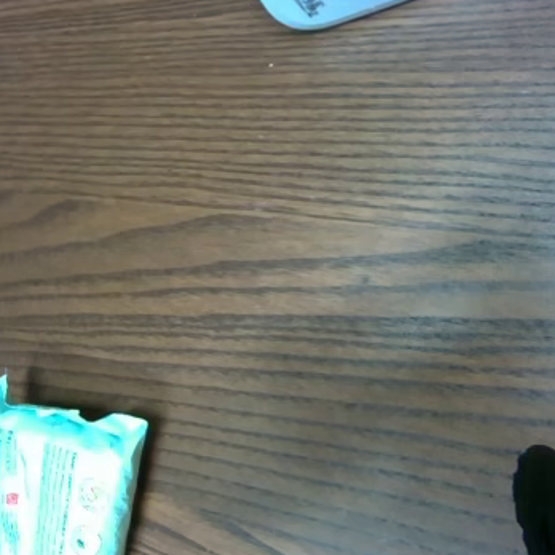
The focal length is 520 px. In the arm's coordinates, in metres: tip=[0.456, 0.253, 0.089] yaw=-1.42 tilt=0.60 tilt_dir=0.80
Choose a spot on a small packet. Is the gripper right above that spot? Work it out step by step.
Small packet: pixel (66, 480)
Spot straight below the gripper: (370, 388)
Error right in the image: about -0.114 m
Error up in the image: about -0.040 m
Image right, in the arm's axes = (cos(yaw), sin(yaw)) = (cos(-1.42), sin(-1.42)) = (0.150, -0.989)
Image up, in the arm's axes = (-sin(yaw), cos(yaw)) = (0.989, 0.150)
Move = error right * image right + error up * image up = -0.114 * (0.150, -0.989) + (-0.040) * (0.989, 0.150) = (-0.057, 0.107) m
Target = tip + move = (0.456, 0.253) + (-0.057, 0.107) = (0.399, 0.360) m
Length of the move = sqrt((-0.057)^2 + 0.107^2) = 0.121 m
Lined up (within 0.02 m)? 0.121 >= 0.02, so no
